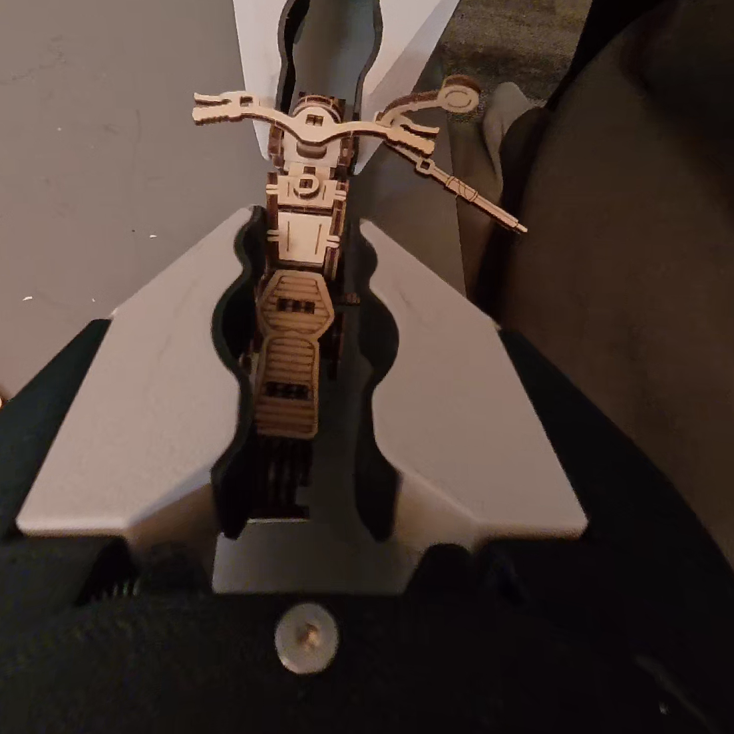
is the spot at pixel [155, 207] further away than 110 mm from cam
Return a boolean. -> true
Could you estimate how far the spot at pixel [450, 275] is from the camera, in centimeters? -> 19.3 cm
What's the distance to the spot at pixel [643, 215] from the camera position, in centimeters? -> 18.7 cm
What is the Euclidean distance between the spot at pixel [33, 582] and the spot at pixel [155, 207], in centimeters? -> 14.7 cm
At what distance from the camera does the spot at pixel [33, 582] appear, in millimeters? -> 60 mm
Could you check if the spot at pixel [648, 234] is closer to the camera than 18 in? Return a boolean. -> true
